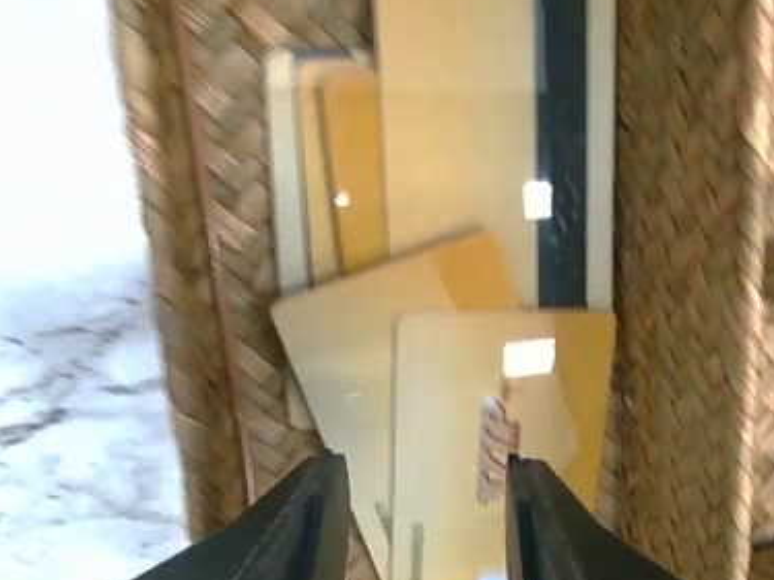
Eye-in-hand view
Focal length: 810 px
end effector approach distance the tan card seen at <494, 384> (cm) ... 4.2
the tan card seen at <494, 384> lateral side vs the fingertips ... right
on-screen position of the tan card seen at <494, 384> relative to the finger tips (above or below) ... above
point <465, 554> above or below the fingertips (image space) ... below
